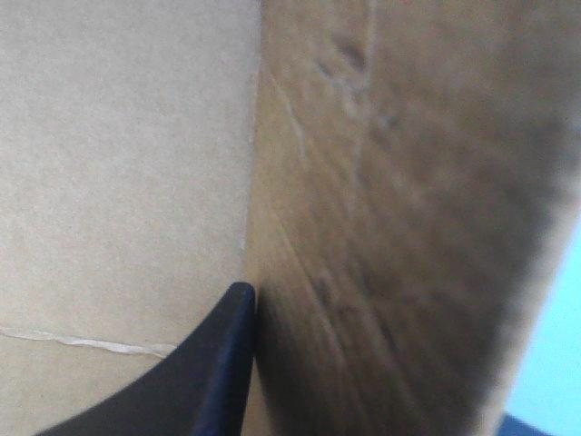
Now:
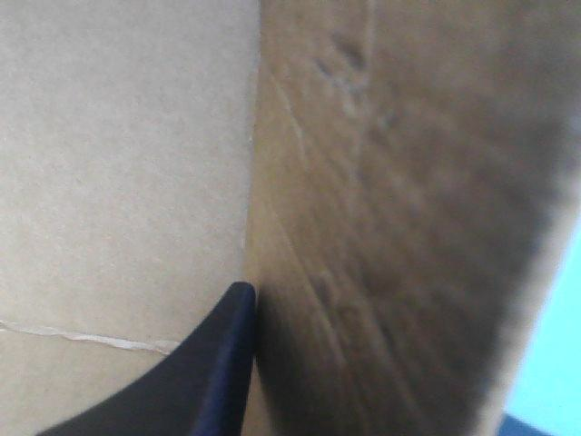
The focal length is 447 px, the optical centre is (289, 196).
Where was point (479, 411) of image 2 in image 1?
on the gripper
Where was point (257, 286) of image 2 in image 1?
moved
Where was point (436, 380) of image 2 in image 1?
on the gripper
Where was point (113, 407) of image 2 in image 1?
on the gripper
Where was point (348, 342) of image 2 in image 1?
on the gripper
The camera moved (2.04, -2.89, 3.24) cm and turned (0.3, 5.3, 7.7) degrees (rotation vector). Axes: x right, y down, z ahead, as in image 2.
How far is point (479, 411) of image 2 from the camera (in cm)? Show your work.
Match in image 1: it moves with the camera, so can't triangulate
Depth ≈ 6.1 cm
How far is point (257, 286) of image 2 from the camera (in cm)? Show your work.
Match in image 1: it moved, so can't triangulate
Depth ≈ 12.7 cm
